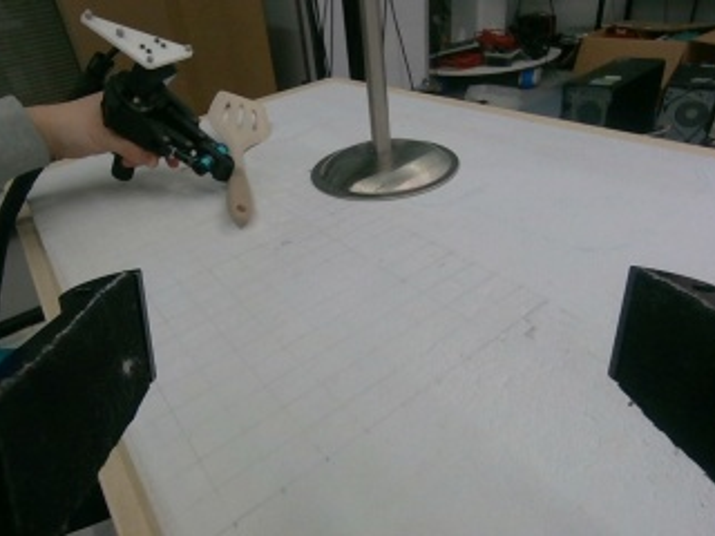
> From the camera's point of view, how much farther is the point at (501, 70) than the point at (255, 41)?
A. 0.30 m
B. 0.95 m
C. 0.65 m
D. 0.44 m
B. 0.95 m
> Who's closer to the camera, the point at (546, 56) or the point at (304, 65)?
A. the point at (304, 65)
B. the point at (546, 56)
A. the point at (304, 65)
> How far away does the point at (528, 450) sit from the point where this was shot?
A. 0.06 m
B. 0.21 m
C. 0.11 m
B. 0.21 m
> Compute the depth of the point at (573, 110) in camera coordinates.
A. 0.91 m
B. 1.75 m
B. 1.75 m
